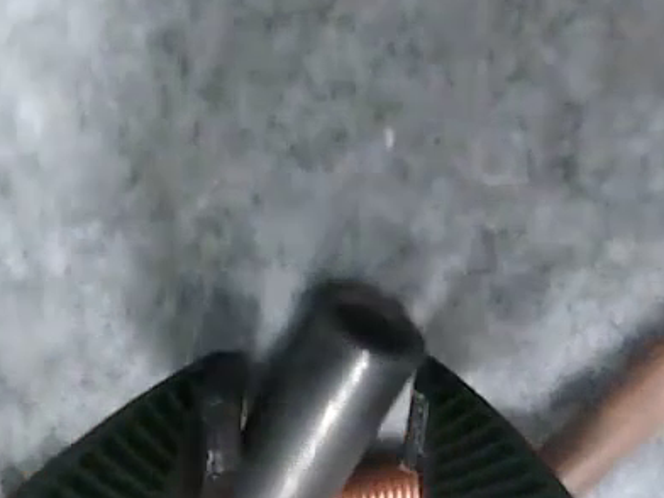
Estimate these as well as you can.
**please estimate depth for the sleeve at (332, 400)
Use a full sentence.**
Looking through the camera, the sleeve at (332, 400) is about 4.2 in away.

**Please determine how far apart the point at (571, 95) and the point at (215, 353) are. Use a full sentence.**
The distance of the point at (571, 95) from the point at (215, 353) is about 2.5 in.

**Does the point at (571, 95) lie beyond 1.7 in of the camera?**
yes

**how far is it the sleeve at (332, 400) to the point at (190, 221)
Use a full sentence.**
The sleeve at (332, 400) and the point at (190, 221) are 1.3 in apart.

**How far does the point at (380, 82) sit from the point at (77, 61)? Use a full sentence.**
The straight-line distance between the point at (77, 61) and the point at (380, 82) is 1.5 in.

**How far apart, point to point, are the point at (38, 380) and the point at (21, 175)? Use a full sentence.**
The straight-line distance between the point at (38, 380) and the point at (21, 175) is 1.4 in.

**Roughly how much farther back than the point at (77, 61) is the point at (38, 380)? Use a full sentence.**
How much farther the point at (38, 380) is than the point at (77, 61) from the camera: 0.9 in.

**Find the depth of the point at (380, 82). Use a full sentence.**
The point at (380, 82) sits 3.9 in from the camera.

